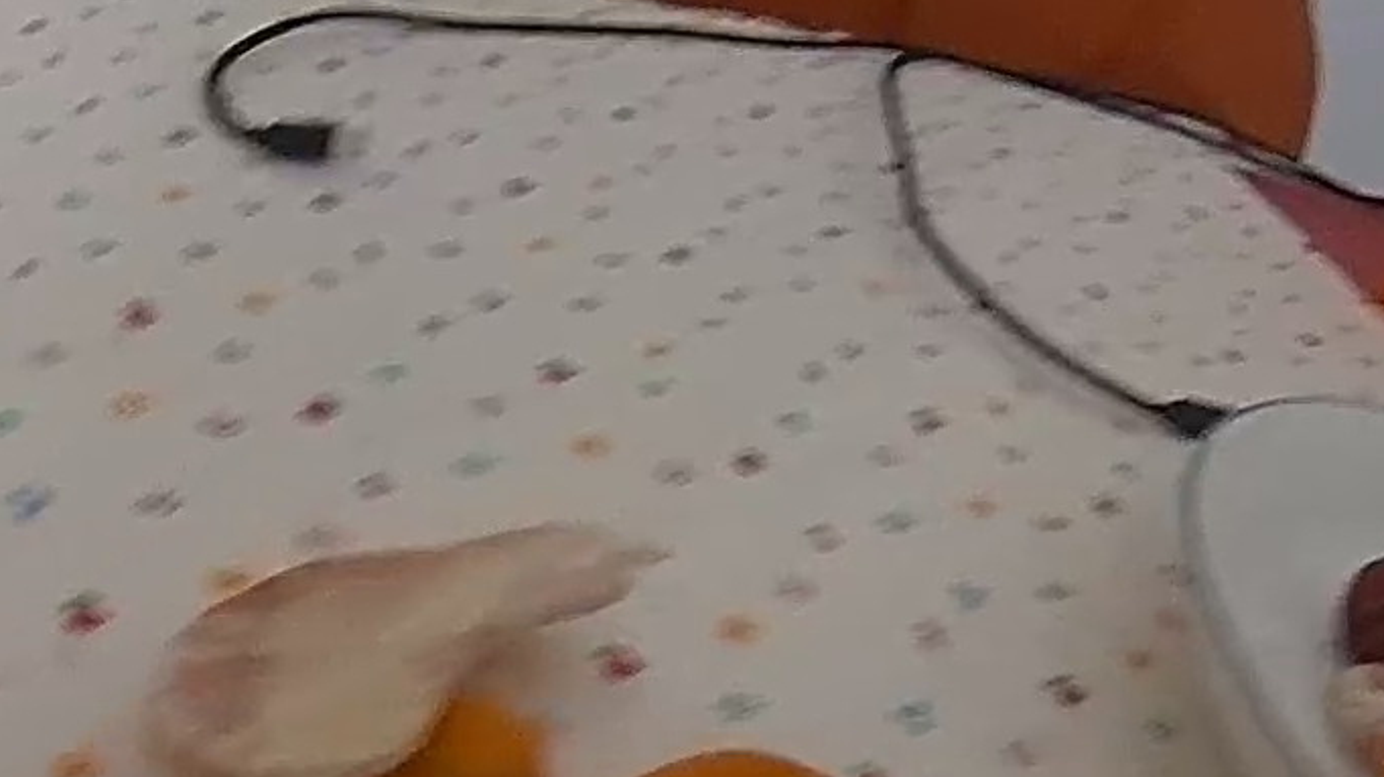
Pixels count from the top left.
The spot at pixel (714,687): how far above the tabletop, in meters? 0.000 metres.
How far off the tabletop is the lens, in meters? 0.167 metres.
